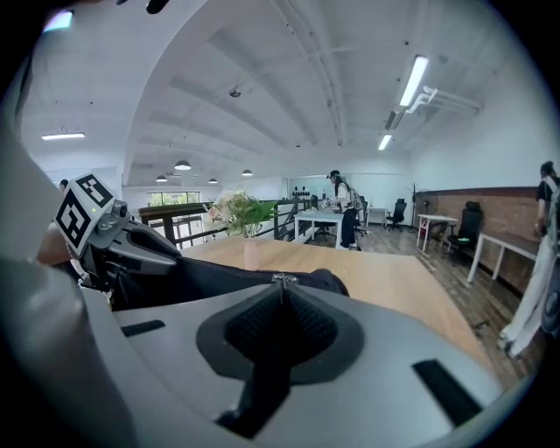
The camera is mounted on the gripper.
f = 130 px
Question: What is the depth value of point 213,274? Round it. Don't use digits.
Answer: Fifteen centimetres.

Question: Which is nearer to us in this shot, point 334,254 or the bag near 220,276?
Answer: The bag near 220,276.

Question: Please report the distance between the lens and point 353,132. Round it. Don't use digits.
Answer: Three hundred seventy-five centimetres.

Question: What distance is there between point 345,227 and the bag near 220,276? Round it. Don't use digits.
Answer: Two hundred thirty centimetres.

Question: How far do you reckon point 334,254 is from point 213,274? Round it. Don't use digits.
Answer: Fifty-nine centimetres.

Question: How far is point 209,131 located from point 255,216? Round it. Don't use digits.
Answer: Four hundred eighty-five centimetres.

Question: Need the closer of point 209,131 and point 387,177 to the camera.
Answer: Point 209,131.

